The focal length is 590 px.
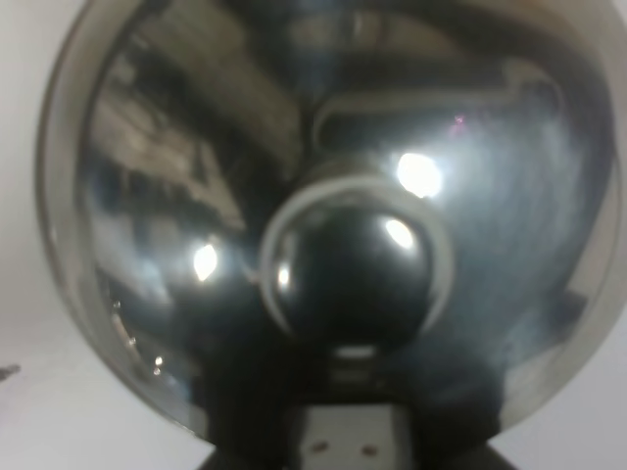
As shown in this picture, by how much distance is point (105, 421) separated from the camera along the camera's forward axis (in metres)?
0.282

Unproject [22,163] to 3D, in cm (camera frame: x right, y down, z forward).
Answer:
(-8.2, -2.2, 16.9)

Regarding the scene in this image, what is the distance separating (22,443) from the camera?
0.844ft

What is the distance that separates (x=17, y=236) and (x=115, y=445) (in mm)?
156

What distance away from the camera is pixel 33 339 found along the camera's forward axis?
219 mm

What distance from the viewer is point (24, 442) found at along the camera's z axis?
25.8 centimetres

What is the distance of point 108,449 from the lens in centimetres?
30.0

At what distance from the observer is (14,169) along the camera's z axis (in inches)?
6.67

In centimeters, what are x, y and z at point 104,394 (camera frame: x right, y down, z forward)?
(-9.3, 6.9, 26.5)

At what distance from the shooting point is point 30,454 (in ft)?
0.870

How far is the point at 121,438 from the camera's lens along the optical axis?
30.0cm

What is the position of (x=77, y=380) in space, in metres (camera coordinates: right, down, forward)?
(-0.098, 0.059, 0.249)

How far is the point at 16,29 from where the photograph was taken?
0.145m
